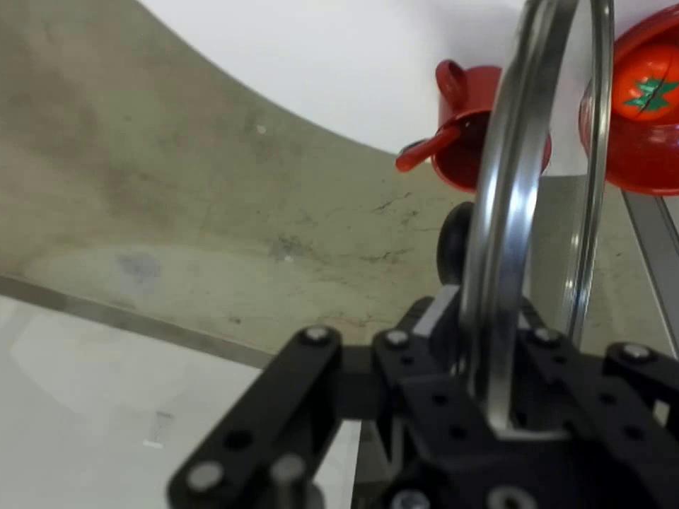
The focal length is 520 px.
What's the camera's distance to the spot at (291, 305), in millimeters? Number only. 2215
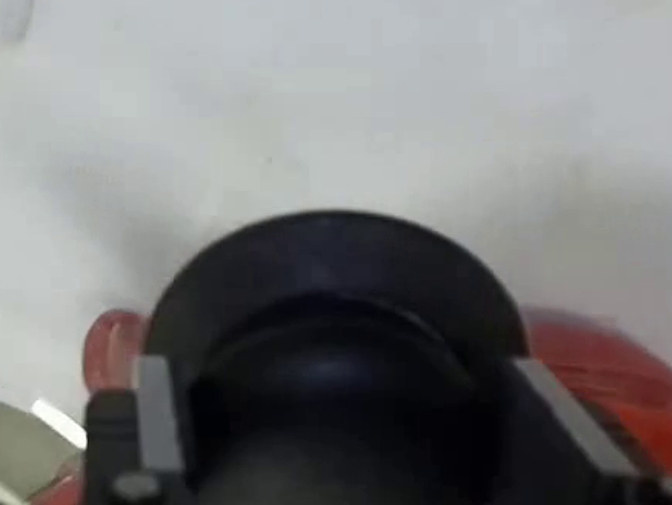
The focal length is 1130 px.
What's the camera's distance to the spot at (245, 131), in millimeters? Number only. 439
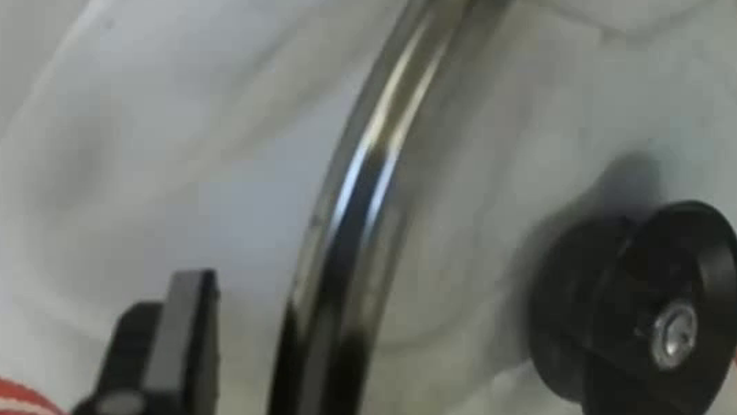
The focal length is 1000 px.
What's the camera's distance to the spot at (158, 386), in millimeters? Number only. 122
